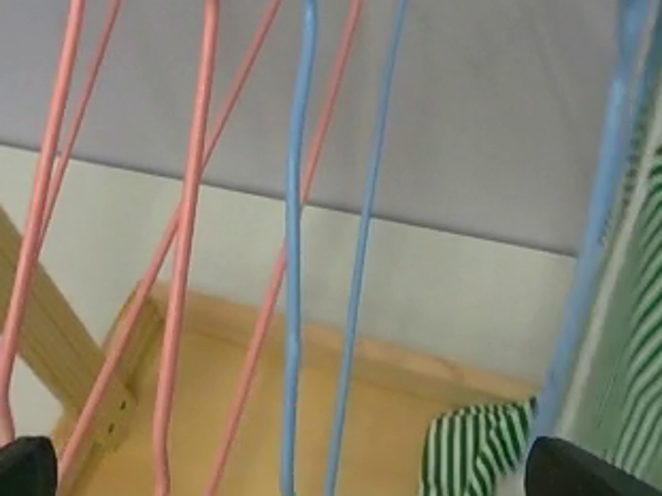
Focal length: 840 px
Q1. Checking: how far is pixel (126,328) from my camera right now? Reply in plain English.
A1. Relative to the camera, pixel (126,328) sits at a depth of 67.4 centimetres.

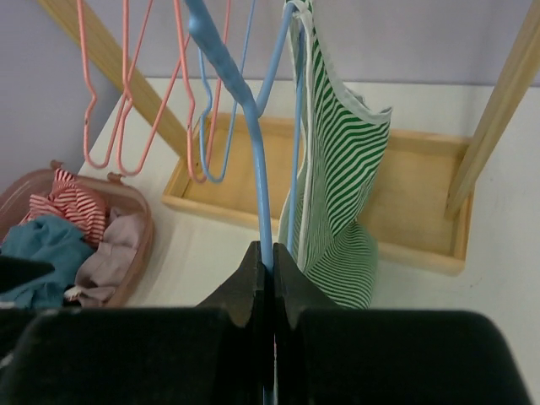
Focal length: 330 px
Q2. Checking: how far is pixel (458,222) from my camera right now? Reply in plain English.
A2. Relative to the camera, pixel (458,222) sits at a depth of 52.1 centimetres.

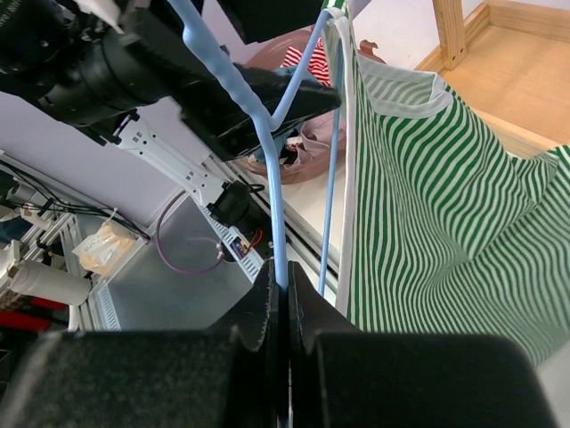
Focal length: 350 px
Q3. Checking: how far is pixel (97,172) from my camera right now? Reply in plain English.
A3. Relative to the camera, pixel (97,172) sits at a depth of 82.8 centimetres.

